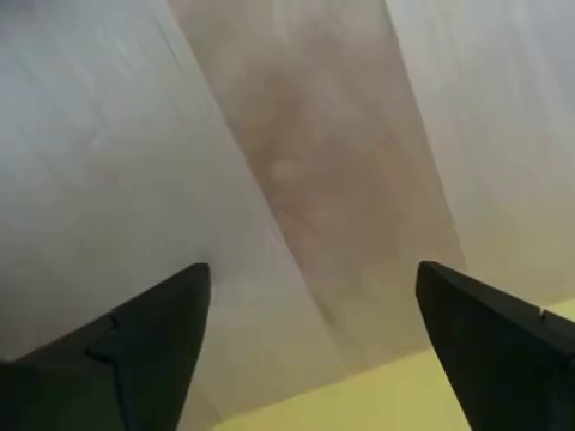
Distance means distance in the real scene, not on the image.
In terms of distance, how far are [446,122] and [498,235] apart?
41 millimetres

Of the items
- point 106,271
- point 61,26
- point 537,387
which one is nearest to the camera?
point 537,387

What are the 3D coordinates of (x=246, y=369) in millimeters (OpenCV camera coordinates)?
(-13, 49, 123)

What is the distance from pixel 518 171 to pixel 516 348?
0.207ft

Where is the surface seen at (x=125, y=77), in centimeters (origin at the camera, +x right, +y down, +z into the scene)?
(-3.8, -3.3, 9.0)

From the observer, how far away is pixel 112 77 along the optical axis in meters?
0.090

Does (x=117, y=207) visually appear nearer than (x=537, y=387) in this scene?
No

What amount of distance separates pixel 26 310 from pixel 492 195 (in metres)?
0.137

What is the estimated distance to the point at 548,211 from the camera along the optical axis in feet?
0.387

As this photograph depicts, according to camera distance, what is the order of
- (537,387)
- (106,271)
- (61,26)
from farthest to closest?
(106,271) → (61,26) → (537,387)

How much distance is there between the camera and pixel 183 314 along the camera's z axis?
0.084 meters

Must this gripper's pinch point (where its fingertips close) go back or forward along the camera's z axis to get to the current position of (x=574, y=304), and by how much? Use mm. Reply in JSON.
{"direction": "forward", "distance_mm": 21}

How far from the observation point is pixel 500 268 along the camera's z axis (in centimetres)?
12.3

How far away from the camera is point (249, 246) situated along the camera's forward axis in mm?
109

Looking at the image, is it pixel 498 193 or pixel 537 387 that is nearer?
pixel 537 387

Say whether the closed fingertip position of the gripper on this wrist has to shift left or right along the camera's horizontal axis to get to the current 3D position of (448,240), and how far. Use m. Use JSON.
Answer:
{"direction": "right", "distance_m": 0.039}

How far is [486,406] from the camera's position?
0.077m

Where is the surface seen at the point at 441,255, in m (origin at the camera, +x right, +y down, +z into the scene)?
(0.047, 0.012, 0.118)

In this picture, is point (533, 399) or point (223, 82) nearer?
point (533, 399)

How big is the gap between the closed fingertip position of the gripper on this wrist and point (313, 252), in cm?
0.9

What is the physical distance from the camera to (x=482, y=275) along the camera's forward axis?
0.402 ft

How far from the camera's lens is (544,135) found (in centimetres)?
11.0

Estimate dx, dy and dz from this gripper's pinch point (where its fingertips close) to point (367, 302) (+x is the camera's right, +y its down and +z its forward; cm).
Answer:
(1.5, 0.8, 1.1)

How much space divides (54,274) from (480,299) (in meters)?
0.106

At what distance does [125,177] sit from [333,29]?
0.063m

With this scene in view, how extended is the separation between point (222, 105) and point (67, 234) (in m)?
0.053

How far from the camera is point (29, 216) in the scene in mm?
98
